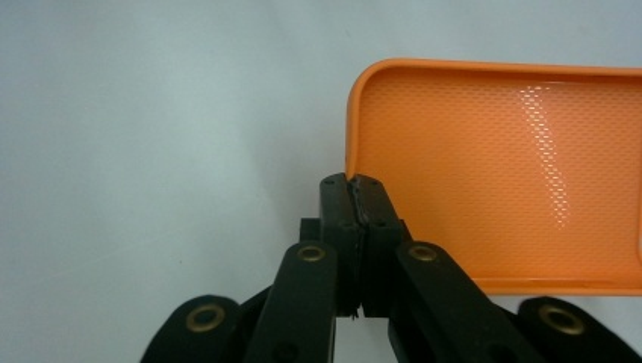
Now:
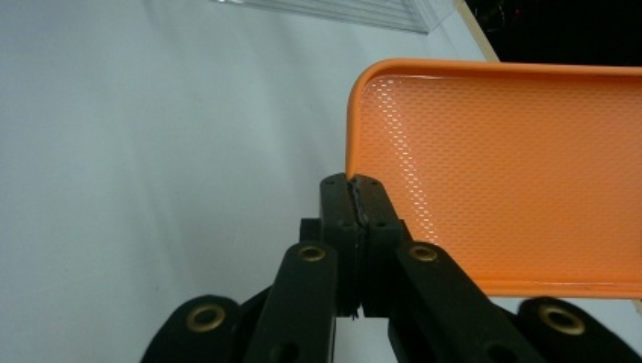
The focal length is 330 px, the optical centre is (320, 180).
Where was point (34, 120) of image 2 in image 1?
[54, 107]
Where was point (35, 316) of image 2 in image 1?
[76, 292]
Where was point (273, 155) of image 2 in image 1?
[300, 102]
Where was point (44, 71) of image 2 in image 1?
[58, 56]
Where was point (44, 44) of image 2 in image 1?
[55, 28]
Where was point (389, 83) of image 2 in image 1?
moved
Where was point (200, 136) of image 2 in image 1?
[214, 95]
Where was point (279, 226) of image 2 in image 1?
[310, 185]
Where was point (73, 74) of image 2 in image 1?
[83, 53]
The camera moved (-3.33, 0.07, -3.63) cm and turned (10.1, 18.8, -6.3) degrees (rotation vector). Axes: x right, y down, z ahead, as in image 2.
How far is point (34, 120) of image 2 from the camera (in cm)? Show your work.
In image 1: (54, 107)
Lens distortion: small
Corrected for the turn = (54, 107) rotated by (-10.1, -18.8, 6.3) degrees = (-168, 102)
Parallax in x = -168 − 34 = -202 px
Pixels from centre = -168 − 320 = -488 px
Depth = (focal length × move right − pixels from centre × move ahead) / parallax = (330 × (-3.33) − (-488) × (-3.63)) / (-202) = (-1098.9 − 1771.44) / (-202) = -2870.34 / (-202) = 14.2 cm
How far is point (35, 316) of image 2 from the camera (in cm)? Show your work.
In image 1: (76, 292)
Lens distortion: small
Corrected for the turn = (76, 292) rotated by (-10.1, -18.8, 6.3) degrees = (-224, 380)
Parallax in x = -224 − 35 = -259 px
Pixels from centre = -224 − 320 = -544 px
Depth = (focal length × move right − pixels from centre × move ahead) / parallax = (330 × (-3.33) − (-544) × (-3.63)) / (-259) = (-1098.9 − 1974.72) / (-259) = -3073.62 / (-259) = 11.9 cm
